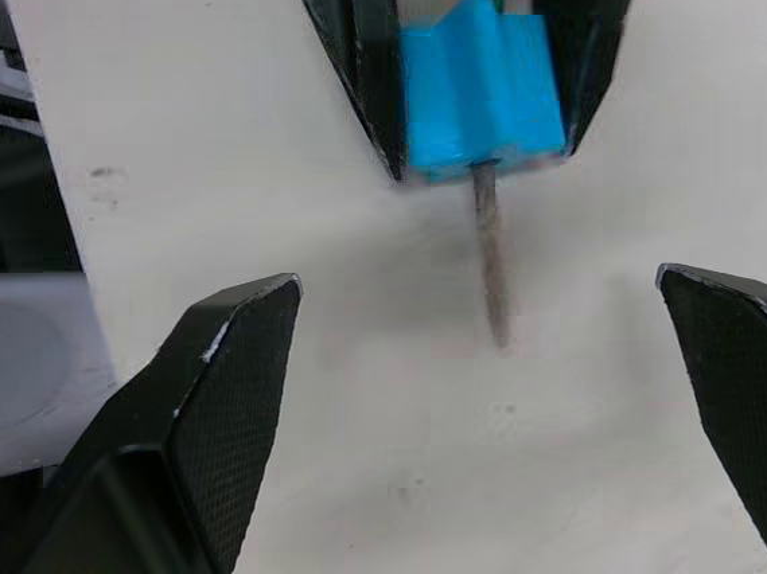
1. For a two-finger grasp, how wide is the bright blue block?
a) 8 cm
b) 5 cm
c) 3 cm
c) 3 cm
